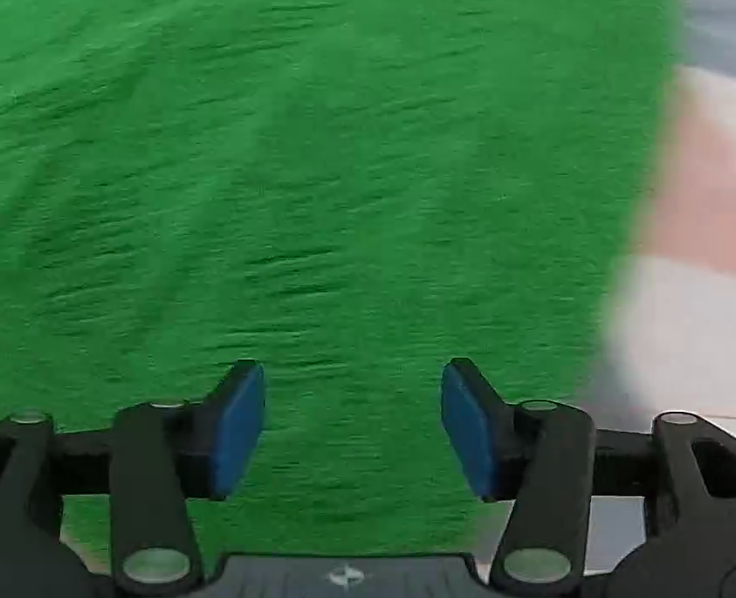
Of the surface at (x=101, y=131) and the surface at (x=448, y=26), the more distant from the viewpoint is the surface at (x=448, y=26).
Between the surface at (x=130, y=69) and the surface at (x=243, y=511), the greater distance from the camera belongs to the surface at (x=130, y=69).
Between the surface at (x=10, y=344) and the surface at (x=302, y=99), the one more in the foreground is the surface at (x=10, y=344).
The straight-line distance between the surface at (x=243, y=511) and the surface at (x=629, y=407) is 12.8 centimetres.
